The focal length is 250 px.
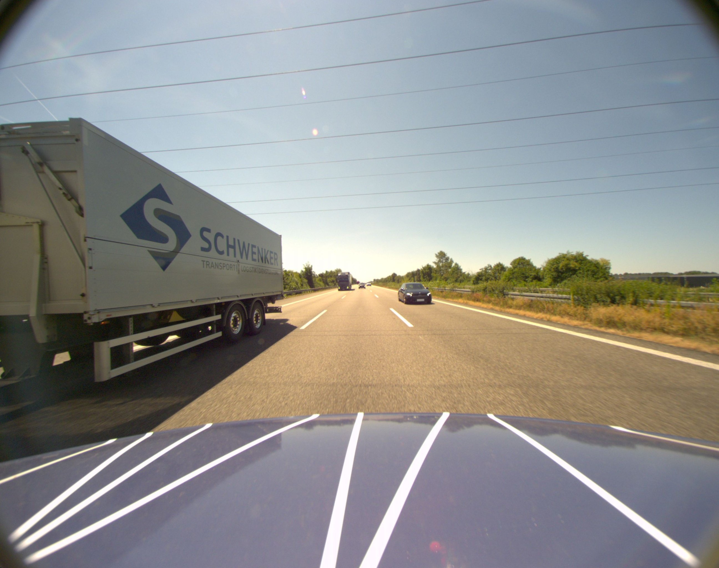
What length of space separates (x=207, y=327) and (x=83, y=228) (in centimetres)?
273

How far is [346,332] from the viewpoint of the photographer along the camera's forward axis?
8.36m

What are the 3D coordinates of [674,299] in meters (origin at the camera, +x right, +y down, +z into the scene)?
(8.33, 0.33, 6.71)

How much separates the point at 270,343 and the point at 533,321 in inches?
375

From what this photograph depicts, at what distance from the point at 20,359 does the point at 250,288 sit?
4.19 metres

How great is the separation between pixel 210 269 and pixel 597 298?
11672mm

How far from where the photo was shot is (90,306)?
3.24m

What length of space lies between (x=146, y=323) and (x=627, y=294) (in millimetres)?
11962

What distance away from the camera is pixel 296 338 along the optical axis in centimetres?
778

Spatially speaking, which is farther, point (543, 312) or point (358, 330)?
point (543, 312)

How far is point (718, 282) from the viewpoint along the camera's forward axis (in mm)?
19728

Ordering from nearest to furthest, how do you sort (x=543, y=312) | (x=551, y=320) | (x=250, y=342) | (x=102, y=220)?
(x=102, y=220) < (x=250, y=342) < (x=551, y=320) < (x=543, y=312)

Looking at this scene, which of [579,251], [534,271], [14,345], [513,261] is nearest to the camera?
[14,345]

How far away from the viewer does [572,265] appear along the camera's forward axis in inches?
1412

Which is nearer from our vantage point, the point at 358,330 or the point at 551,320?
the point at 358,330

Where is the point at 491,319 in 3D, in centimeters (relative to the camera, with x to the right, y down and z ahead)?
(531, 134, 1025)

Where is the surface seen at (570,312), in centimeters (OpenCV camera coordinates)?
(736, 89, 888)

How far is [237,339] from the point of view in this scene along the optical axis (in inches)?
262

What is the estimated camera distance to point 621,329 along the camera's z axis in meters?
7.38

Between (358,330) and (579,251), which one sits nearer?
(358,330)

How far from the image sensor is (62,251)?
3258 mm

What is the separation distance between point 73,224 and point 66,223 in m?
0.06

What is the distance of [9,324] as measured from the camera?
2297mm
